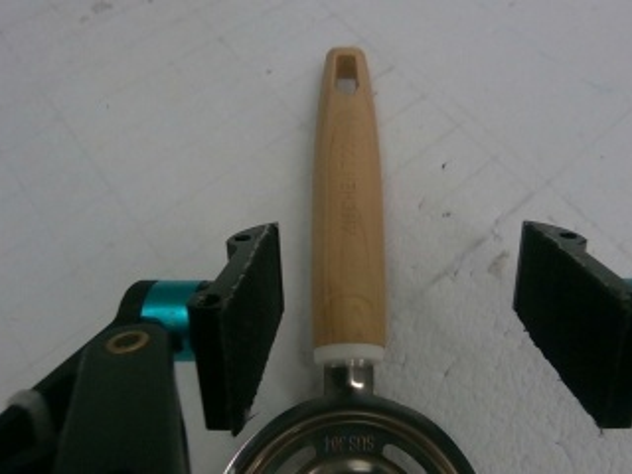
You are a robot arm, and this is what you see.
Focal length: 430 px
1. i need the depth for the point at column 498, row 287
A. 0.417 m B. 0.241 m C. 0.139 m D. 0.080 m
C
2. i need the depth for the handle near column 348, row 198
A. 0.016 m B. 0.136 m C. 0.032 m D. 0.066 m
B
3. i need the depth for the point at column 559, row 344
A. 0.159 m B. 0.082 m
B
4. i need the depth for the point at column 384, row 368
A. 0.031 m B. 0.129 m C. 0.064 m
B
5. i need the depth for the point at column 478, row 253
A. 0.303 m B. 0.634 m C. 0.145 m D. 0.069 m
C
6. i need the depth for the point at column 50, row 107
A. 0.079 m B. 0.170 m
B
